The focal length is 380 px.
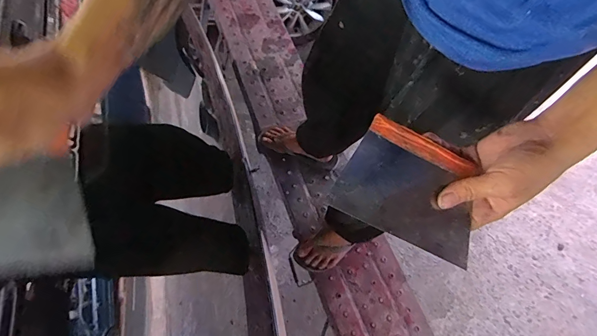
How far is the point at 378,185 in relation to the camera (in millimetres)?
345

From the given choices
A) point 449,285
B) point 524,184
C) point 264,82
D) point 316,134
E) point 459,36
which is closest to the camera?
point 524,184

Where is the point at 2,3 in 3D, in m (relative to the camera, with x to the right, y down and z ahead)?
(-0.269, -0.149, 0.344)

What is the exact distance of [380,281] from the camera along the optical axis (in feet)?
3.527

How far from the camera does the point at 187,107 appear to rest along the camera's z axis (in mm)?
1051

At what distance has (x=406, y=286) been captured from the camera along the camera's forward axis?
1.089m

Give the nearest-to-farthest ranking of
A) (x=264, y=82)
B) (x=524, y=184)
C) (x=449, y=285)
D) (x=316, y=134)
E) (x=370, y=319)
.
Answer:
(x=524, y=184) → (x=370, y=319) → (x=316, y=134) → (x=264, y=82) → (x=449, y=285)

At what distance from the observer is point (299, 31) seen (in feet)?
8.777

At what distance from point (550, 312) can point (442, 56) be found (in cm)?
224.5

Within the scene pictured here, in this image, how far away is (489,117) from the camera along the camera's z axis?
0.493 metres

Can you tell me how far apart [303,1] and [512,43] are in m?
2.305

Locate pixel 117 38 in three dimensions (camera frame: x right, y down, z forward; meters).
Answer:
(-0.118, -0.085, 0.247)

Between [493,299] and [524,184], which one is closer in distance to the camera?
[524,184]

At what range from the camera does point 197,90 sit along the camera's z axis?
3.488ft

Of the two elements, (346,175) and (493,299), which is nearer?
(346,175)

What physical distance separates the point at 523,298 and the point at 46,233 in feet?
8.129

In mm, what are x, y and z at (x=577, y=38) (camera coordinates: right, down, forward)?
(276, -128, 375)

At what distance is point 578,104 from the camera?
13.31 inches

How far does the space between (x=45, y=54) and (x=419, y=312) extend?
108.2 cm

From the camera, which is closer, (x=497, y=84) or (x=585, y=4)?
(x=585, y=4)

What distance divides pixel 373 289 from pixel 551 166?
0.805 metres

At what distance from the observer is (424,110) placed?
20.92 inches

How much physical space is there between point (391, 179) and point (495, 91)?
0.227 m
